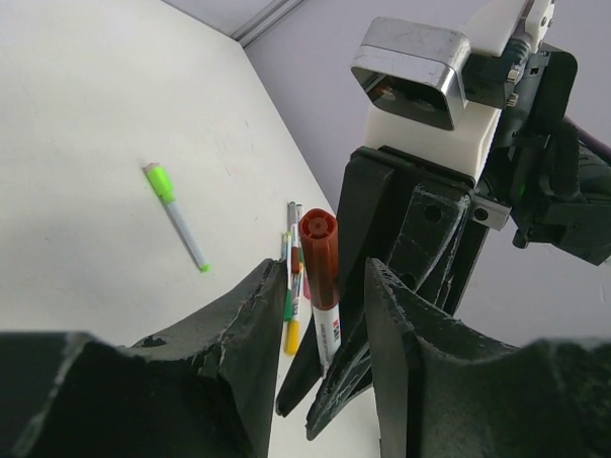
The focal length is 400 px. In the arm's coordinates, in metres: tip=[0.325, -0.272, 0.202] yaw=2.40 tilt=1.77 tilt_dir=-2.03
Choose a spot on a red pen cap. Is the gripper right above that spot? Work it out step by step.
Red pen cap: pixel (318, 225)
Going straight down, the gripper lands at: (45, 428)
Gap right in the picture ~ -0.025 m, ignoring height (the point only appears right of the landing spot because of the viewpoint)
Gap up in the picture ~ -0.020 m, ignoring height (the point only appears above the landing spot because of the viewpoint)
Picture right, in the arm's axes = (cos(yaw), sin(yaw)) = (cos(2.40), sin(2.40)) = (-0.737, 0.675)
Picture up, in the arm's axes = (-sin(yaw), cos(yaw)) = (-0.675, -0.737)
Move = gap right * picture right + gap up * picture up = -0.025 * (-0.737, 0.675) + (-0.020) * (-0.675, -0.737) = (0.032, -0.002) m
Goal = tip + move = (0.325, -0.272) + (0.032, -0.002) = (0.357, -0.274) m
Length of the move = sqrt(0.032**2 + (-0.002)**2) = 0.032 m
Lined up (within 0.02 m)? 0.032 >= 0.02, so no
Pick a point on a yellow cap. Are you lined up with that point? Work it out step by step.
Yellow cap: pixel (293, 327)
Going straight down, the gripper lands at: (45, 428)
Gap right in the picture ~ 0.172 m
Gap up in the picture ~ 0.202 m
Picture right, in the arm's axes = (cos(yaw), sin(yaw)) = (cos(2.40), sin(2.40)) = (-0.737, 0.675)
Picture up, in the arm's axes = (-sin(yaw), cos(yaw)) = (-0.675, -0.737)
Move = gap right * picture right + gap up * picture up = 0.172 * (-0.737, 0.675) + 0.202 * (-0.675, -0.737) = (-0.263, -0.033) m
Goal = tip + move = (0.325, -0.272) + (-0.263, -0.033) = (0.062, -0.305) m
Length of the move = sqrt((-0.263)**2 + (-0.033)**2) = 0.265 m
Lined up (within 0.02 m)? 0.265 >= 0.02, so no
